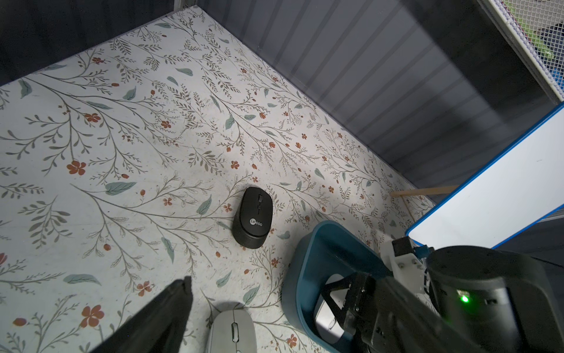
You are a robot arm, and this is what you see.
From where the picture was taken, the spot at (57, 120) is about 25.9 centimetres away.
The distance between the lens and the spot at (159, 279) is 24.5 centimetres.
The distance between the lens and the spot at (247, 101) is 45.4 centimetres.
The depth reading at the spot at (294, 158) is 45.5 centimetres.
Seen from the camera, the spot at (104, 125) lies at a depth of 28.6 centimetres.
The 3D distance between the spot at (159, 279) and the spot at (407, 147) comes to 72.3 centimetres.
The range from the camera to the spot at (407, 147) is 64.7 centimetres.
